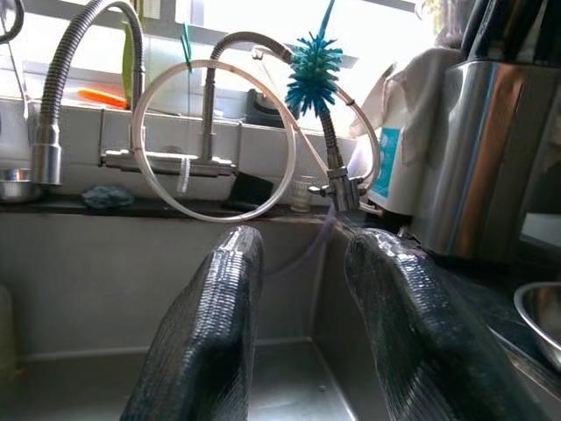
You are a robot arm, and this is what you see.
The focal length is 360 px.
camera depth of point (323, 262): 585 mm
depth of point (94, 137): 490 mm
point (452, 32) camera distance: 487 mm
